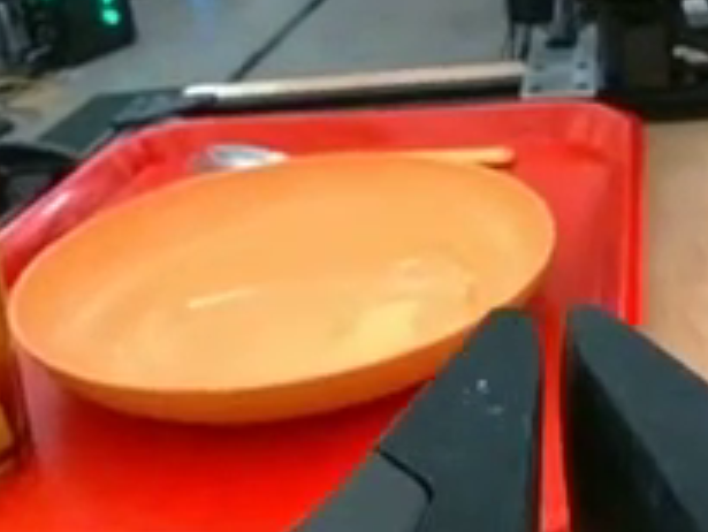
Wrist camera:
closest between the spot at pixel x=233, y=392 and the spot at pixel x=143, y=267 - the spot at pixel x=233, y=392
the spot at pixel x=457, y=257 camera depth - 558 mm
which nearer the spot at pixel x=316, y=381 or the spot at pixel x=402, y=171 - the spot at pixel x=316, y=381
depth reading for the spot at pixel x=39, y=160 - 754 mm
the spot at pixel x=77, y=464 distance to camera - 459 mm
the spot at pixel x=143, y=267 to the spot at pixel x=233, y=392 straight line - 179 mm
